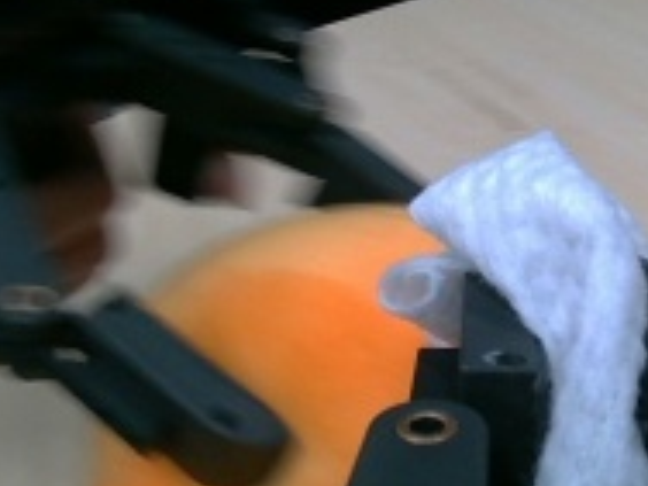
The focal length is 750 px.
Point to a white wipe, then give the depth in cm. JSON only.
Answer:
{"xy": [580, 356], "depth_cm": 7.6}

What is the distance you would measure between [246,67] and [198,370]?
0.089 meters

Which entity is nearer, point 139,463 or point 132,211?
point 139,463

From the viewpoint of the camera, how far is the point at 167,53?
168 mm

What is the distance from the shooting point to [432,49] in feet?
1.532

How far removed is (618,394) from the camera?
7.2 cm

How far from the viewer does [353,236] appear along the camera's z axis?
0.439ft

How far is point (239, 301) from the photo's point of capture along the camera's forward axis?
12.5cm

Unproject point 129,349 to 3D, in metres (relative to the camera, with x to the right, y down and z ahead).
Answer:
(-0.025, 0.014, 0.106)

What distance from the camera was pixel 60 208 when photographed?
0.192 m

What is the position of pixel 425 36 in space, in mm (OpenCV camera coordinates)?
(67, -135, 488)

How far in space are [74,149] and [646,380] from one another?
15.6cm

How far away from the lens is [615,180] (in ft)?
1.061

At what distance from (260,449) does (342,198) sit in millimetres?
79

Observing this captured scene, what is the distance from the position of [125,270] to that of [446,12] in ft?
0.958

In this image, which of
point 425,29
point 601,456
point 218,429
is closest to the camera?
point 601,456

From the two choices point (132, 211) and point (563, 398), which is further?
point (132, 211)

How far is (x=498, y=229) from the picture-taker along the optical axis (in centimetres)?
8.8
